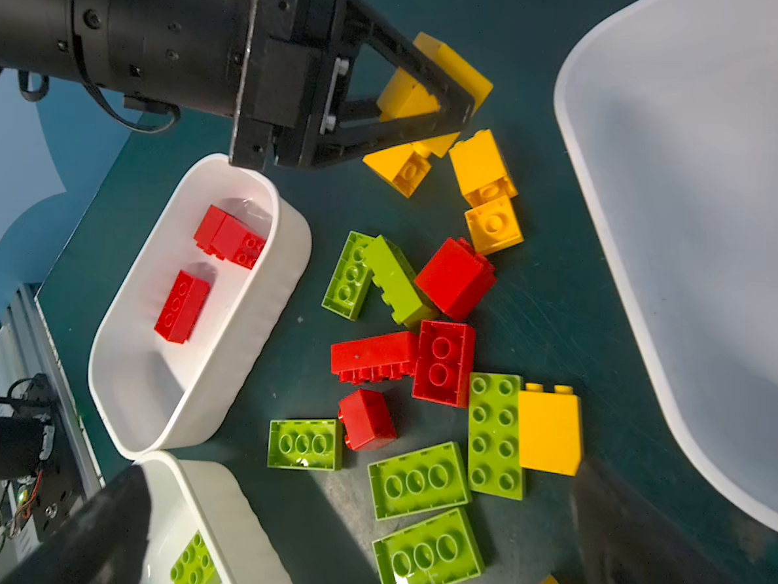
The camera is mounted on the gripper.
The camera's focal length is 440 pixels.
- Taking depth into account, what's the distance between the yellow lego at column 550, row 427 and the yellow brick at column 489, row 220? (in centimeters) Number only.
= 12.8
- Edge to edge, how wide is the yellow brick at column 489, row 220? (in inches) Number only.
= 1.3
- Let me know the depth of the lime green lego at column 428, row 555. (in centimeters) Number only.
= 26.6
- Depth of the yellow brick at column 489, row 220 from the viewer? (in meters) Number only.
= 0.310
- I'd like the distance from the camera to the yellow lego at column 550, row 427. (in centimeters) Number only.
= 24.6
